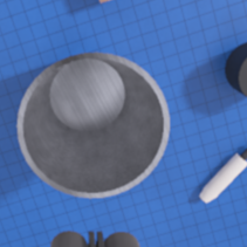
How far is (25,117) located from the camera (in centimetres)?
26.3

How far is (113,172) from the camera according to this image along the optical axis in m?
0.291

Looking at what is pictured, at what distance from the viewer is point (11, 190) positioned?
0.354 metres

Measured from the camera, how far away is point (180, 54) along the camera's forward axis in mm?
340

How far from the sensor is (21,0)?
12.50 inches

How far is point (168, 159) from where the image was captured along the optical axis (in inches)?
14.21

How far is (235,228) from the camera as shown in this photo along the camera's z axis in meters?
0.383

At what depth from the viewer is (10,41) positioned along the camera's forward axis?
324mm
